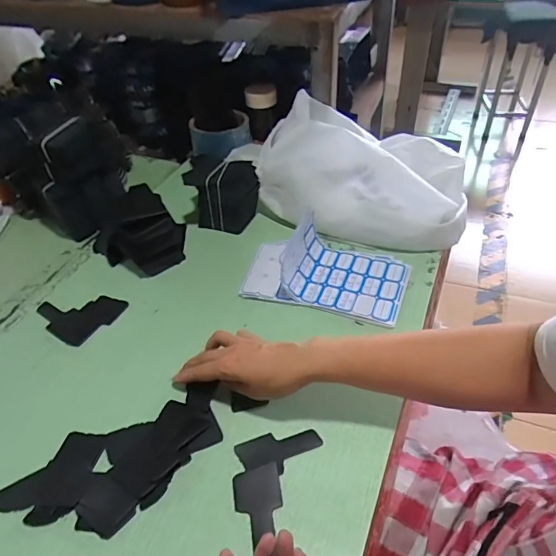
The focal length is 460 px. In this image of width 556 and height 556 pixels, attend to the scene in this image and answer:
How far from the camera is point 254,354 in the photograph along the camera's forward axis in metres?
0.473

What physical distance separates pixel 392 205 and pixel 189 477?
451mm

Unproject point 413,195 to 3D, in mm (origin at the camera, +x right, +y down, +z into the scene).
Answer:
(194, -118, 652)

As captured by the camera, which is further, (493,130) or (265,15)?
(493,130)

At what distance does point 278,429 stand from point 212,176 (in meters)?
0.386

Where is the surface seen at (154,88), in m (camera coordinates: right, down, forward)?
(-0.240, -0.368, 0.884)

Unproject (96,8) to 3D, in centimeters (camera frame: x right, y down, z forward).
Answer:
(-31.1, -46.3, 78.3)

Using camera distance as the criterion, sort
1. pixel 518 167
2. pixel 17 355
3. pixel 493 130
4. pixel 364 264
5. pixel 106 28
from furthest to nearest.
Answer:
pixel 493 130
pixel 518 167
pixel 106 28
pixel 364 264
pixel 17 355

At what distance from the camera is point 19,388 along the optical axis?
53.7 centimetres

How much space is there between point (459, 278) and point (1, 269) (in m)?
1.468

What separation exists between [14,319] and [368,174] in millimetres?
530

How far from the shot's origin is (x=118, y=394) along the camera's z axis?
0.527 meters

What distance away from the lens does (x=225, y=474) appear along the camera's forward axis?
45.1 cm

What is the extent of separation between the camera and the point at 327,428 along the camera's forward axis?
19.03 inches

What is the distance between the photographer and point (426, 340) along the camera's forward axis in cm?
43.1

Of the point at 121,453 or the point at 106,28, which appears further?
the point at 106,28

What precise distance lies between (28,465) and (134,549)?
0.148 m

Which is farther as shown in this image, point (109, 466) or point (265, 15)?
point (265, 15)

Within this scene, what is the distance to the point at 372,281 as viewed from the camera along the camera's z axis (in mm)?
633

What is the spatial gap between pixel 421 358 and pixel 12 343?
50.0 cm

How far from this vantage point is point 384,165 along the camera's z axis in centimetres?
65.5

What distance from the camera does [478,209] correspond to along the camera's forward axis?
6.681ft

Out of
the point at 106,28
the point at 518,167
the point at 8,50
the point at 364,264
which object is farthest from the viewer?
the point at 518,167
